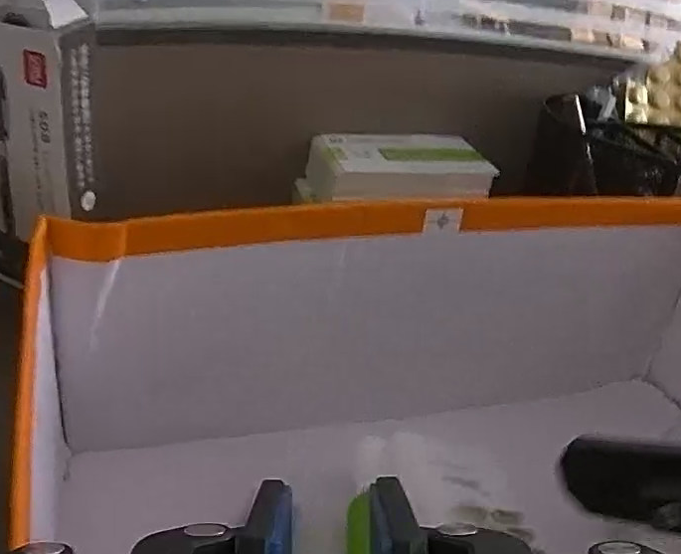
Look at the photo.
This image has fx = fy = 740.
Compute the norm of the vector from the surface at (18, 179) to the point at (35, 129).

That's roughly 3.3 cm.

Do you think the surface at (676, 91) or the point at (35, 129) is closer to the camera?

That's the point at (35, 129).

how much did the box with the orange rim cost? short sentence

I can't tell its price from the photo.

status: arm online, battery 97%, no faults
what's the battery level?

Battery is at 97%

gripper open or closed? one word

Open

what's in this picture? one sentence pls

The inside of a white box with an orange rim, with gripper fingers at the bottom edge, a blurry black object at the right, and some cartons and a dark container behind it.

